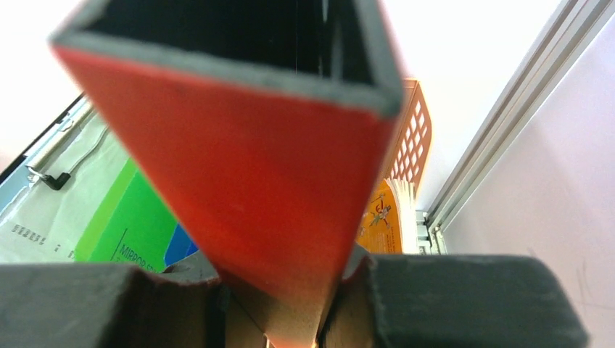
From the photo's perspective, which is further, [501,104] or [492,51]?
[501,104]

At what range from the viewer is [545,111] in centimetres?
32.9

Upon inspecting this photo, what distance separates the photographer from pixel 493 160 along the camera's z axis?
0.414 metres

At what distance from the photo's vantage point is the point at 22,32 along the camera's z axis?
32.7cm

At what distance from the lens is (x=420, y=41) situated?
12.68 inches

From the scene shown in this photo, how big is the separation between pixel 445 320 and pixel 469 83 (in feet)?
1.292

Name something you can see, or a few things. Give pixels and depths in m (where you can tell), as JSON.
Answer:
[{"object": "red folder", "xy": [246, 159]}, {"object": "yellow booklet", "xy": [381, 221], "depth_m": 0.363}]

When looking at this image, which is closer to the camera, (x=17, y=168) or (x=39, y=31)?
(x=17, y=168)

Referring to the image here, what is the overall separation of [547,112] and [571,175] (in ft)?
0.240

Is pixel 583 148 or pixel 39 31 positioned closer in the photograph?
pixel 583 148

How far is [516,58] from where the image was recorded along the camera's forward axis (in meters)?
0.334

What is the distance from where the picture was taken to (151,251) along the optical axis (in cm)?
21.8

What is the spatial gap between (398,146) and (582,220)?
0.678 feet

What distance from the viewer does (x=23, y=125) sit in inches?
17.10

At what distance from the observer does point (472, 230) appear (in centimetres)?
46.5

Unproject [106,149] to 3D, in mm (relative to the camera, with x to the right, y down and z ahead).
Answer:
(-181, -21, 281)

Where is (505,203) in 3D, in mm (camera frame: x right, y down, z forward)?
(255, 40, 392)

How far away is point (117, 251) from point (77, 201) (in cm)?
10.0
